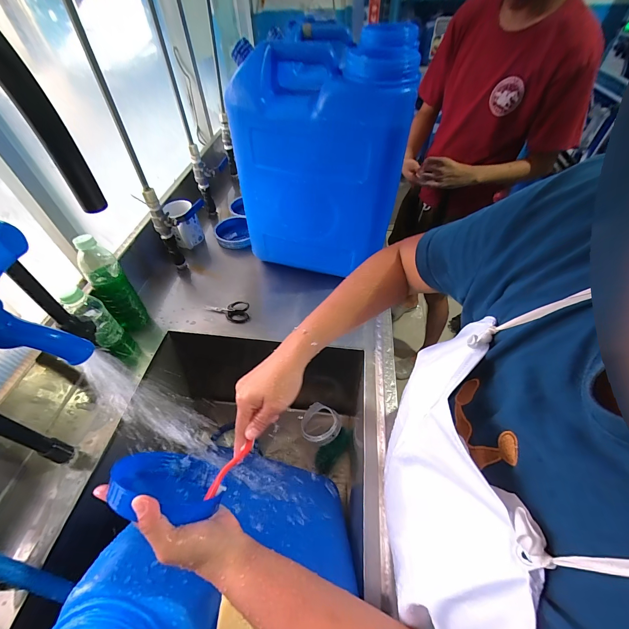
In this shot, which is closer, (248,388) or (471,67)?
(248,388)

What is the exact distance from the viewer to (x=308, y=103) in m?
0.490

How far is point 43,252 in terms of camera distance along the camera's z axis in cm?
61.2

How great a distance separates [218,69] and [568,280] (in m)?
1.103

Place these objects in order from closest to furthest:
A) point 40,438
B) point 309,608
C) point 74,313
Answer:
point 309,608
point 40,438
point 74,313

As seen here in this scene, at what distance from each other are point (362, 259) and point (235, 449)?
1.530 feet

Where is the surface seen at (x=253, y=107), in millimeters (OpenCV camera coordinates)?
(-104, -353, 502)

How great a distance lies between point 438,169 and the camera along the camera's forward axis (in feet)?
2.685

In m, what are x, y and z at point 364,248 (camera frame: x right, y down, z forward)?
(0.110, -0.145, 0.647)

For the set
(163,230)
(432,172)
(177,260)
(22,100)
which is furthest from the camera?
(432,172)

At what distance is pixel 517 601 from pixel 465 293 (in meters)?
0.237

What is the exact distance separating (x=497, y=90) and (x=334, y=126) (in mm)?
636

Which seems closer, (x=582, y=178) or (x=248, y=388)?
(x=582, y=178)

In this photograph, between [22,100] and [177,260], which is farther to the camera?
[177,260]

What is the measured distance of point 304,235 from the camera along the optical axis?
0.645 meters

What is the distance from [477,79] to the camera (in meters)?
0.847

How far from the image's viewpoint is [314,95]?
0.499m

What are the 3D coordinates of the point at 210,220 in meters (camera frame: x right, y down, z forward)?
(-0.324, -0.293, 0.914)

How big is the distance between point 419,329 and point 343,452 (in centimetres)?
93.2

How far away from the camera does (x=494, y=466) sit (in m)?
0.213

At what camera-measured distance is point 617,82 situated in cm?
132.7

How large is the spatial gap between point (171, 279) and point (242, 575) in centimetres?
66.7

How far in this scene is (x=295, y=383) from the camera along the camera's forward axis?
1.165 ft
